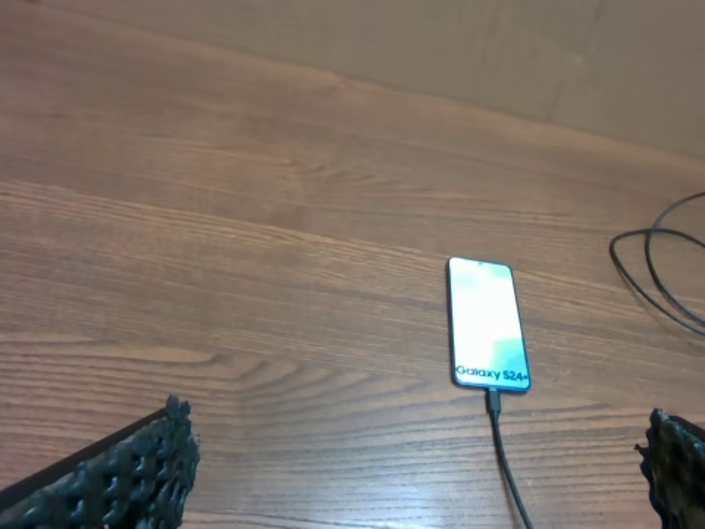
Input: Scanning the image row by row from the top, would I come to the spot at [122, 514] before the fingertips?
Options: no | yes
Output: no
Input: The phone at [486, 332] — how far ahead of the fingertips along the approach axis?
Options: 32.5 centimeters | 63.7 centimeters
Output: 32.5 centimeters
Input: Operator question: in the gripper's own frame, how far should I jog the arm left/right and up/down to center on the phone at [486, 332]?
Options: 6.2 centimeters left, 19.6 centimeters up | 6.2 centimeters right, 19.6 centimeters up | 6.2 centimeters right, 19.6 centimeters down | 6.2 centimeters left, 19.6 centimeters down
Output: 6.2 centimeters right, 19.6 centimeters down
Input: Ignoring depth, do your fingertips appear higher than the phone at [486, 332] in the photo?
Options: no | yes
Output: no
